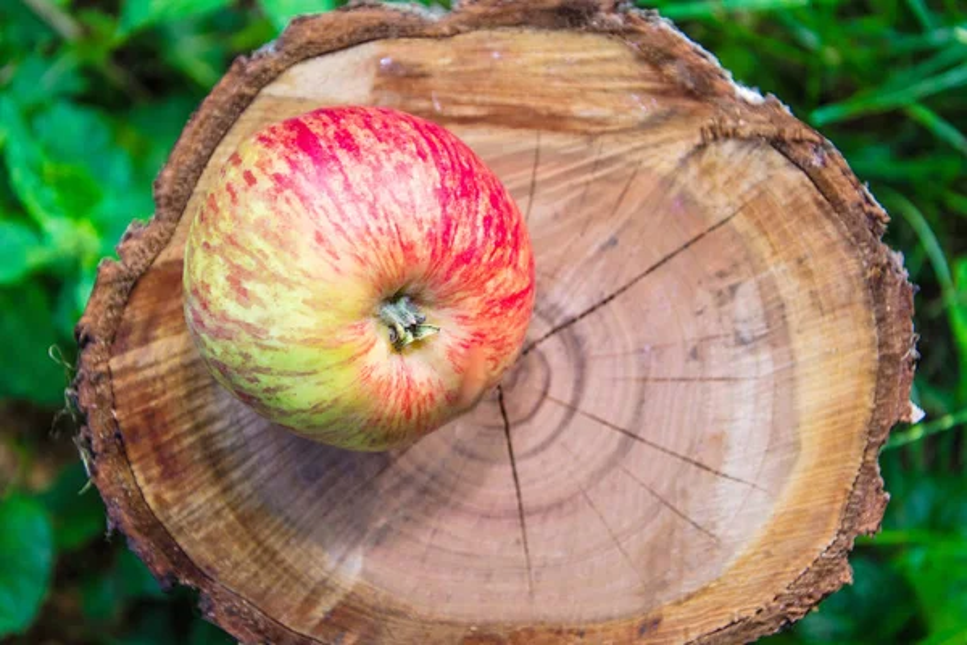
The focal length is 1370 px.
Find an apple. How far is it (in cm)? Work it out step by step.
Pixel: (358, 278)
Opposite edges: (190, 239), (529, 313)
Apparent span = √((529 - 190)² + (313 - 239)²) = 347 px
Physical span ≈ 7.6 cm
Distance from the camera = focal length × physical span / apparent span = 1370 × 7.6 / 347 = 30.0 cm
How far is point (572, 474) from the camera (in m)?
0.343
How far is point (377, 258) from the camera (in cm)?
29.5
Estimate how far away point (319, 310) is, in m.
0.292
